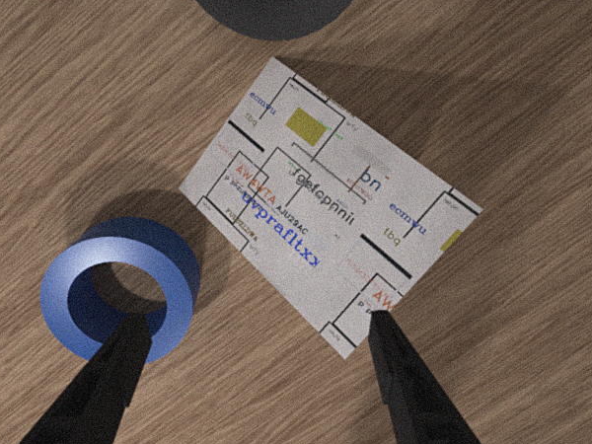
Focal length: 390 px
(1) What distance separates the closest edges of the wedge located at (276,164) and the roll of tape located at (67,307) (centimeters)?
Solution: roughly 3.4 centimeters
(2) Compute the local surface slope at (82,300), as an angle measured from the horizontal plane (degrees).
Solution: roughly 90°
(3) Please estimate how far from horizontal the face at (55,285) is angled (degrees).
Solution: roughly 0°
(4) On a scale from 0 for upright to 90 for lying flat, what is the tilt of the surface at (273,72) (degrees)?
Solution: roughly 55°
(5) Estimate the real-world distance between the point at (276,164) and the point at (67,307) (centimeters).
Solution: roughly 19.7 centimeters
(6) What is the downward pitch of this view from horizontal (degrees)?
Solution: roughly 70°
